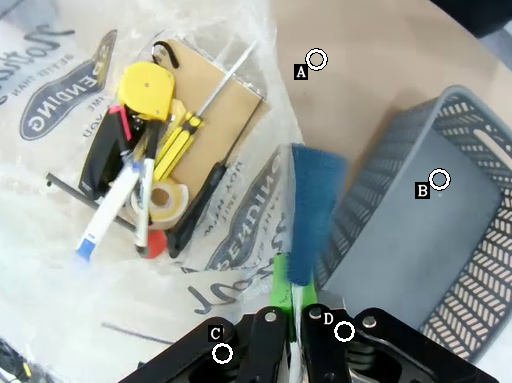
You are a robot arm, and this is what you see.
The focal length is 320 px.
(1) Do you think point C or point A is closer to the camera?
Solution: Point C.
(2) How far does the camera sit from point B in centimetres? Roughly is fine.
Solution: 37 cm.
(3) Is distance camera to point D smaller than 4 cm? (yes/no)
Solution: No.
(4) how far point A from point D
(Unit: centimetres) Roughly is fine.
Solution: 34 cm.
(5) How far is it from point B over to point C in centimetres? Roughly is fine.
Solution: 38 cm.
